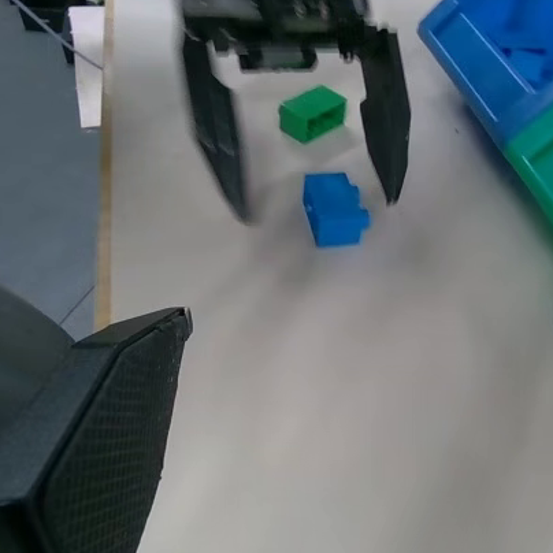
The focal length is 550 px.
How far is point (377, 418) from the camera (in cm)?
18.5
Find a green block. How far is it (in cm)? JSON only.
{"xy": [315, 111], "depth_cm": 27.6}
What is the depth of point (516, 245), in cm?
24.4
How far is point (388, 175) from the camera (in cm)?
22.5
